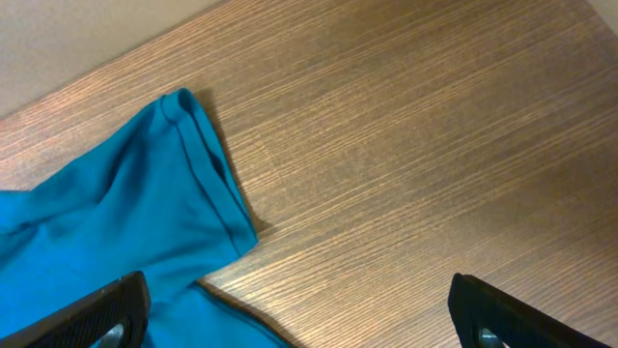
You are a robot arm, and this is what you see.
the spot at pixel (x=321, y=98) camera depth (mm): 282
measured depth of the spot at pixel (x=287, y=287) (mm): 255
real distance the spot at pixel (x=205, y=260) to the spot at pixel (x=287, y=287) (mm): 73
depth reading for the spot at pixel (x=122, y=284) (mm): 81
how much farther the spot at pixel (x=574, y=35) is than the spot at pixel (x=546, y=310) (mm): 36
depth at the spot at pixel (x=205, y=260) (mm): 263
